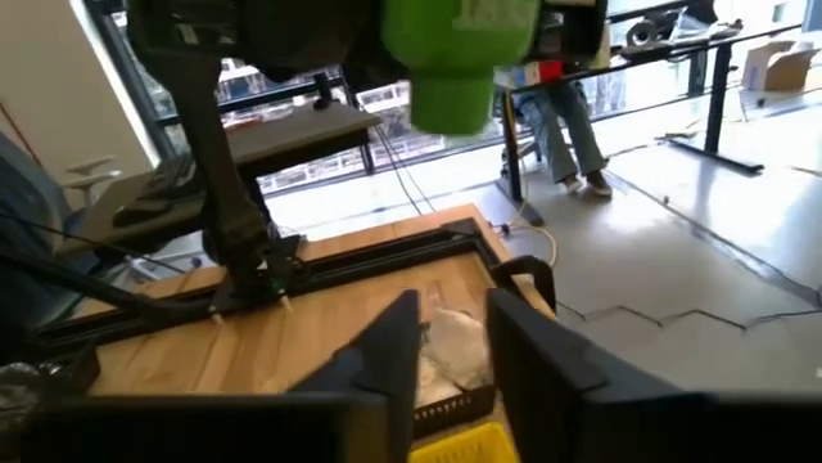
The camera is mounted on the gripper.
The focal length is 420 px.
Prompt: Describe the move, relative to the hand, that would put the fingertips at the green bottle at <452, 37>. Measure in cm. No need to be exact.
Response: Left: 0 centimeters, up: 6 centimeters, forward: 1 centimeter

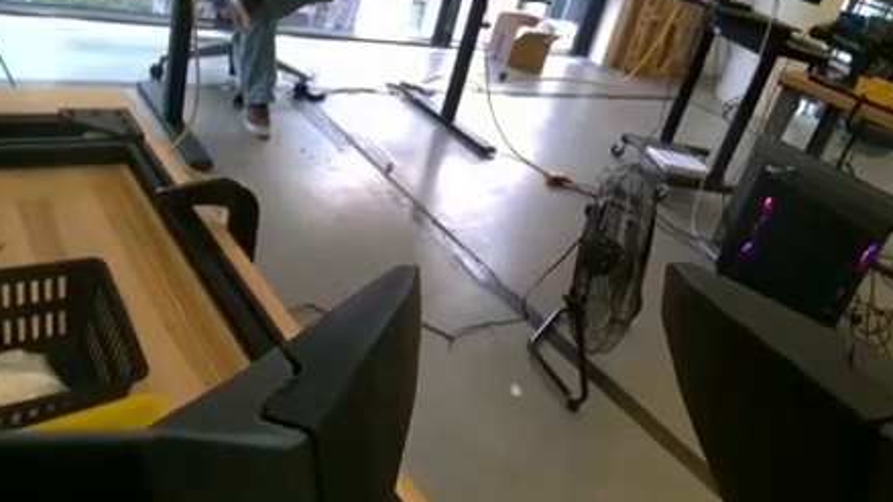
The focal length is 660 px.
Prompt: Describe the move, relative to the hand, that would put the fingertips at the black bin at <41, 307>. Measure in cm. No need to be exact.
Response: Left: 28 centimeters, down: 16 centimeters, forward: 24 centimeters

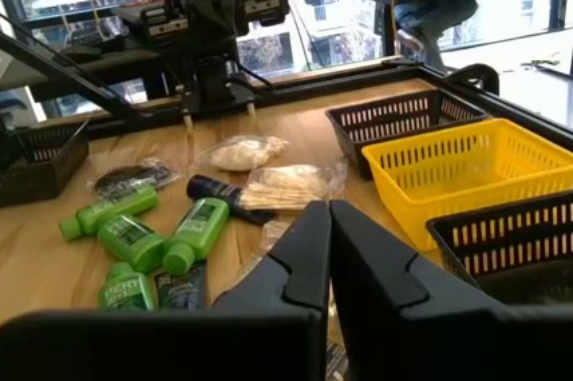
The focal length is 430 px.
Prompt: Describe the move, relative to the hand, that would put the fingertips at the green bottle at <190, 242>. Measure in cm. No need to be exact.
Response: Left: 10 centimeters, down: 15 centimeters, forward: 21 centimeters

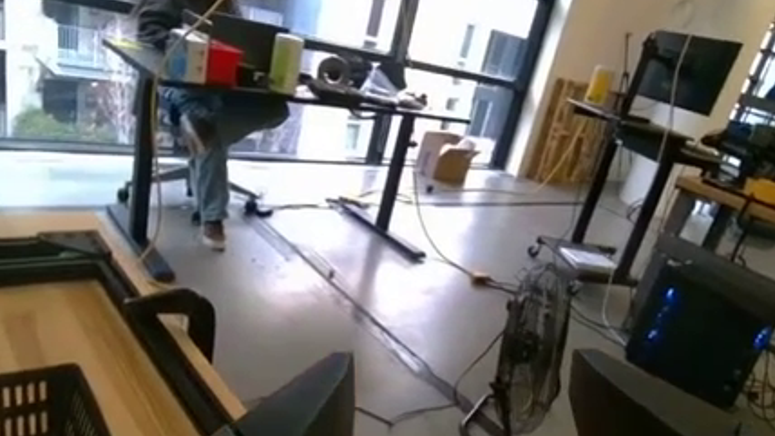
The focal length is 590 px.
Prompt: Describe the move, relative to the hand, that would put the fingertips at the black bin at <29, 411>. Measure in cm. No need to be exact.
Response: Left: 27 centimeters, down: 17 centimeters, forward: 24 centimeters

